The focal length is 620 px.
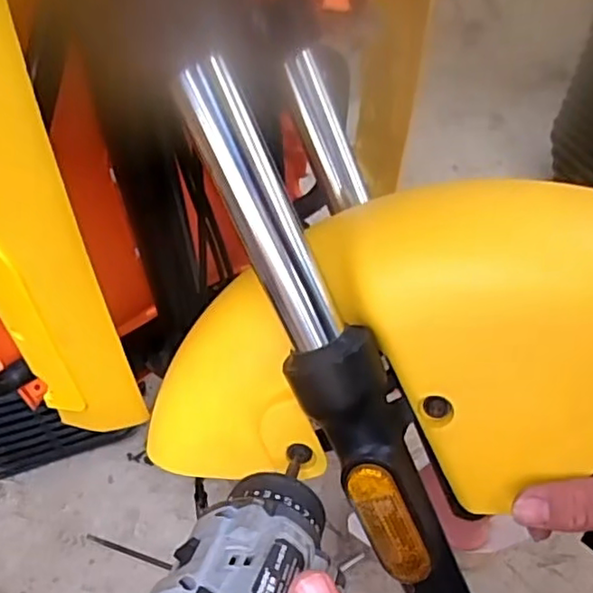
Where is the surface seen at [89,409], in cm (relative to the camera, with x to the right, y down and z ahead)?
(-14.2, 8.1, 41.9)

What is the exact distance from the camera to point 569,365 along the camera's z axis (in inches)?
10.83

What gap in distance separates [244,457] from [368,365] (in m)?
0.12

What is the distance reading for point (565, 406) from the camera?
0.28 m

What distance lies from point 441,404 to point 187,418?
0.515ft

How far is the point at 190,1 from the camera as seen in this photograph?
1.562ft

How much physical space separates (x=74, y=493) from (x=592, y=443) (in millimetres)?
860

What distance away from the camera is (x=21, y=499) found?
3.065 ft

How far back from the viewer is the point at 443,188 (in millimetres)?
343

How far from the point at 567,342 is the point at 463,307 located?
0.05 m

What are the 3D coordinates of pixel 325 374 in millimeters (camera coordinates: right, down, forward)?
(13, 37, 271)

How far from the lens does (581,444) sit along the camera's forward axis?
0.28 meters

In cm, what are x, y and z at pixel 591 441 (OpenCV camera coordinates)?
(13.5, 6.9, 27.7)

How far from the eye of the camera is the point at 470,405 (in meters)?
0.29

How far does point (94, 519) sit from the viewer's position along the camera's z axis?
0.91m

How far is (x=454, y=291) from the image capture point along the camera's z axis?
0.959 feet
